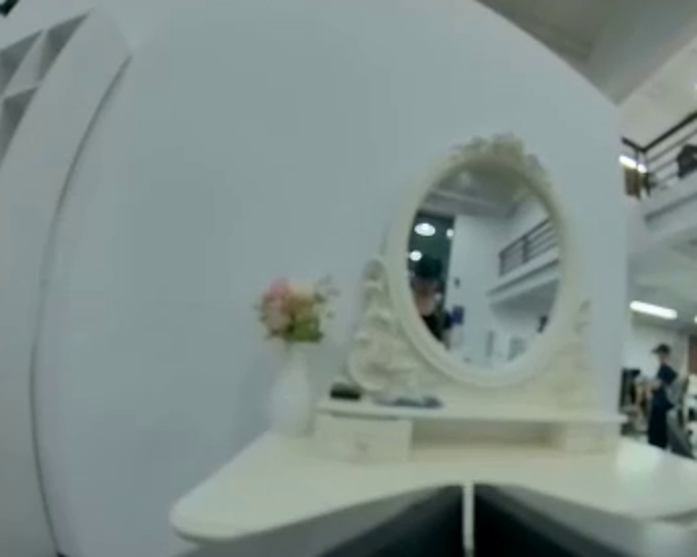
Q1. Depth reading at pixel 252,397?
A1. 74.8 cm

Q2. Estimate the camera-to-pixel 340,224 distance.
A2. 80.3 cm

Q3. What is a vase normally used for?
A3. It is used to hold and display flowers.

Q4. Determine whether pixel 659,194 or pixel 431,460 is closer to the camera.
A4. pixel 431,460

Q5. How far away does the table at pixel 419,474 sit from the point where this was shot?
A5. 42.8 cm

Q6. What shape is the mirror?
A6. An upright oval

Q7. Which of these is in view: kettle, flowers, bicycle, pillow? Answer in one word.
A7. Flowers

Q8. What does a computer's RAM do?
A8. Temporarily stores data in use

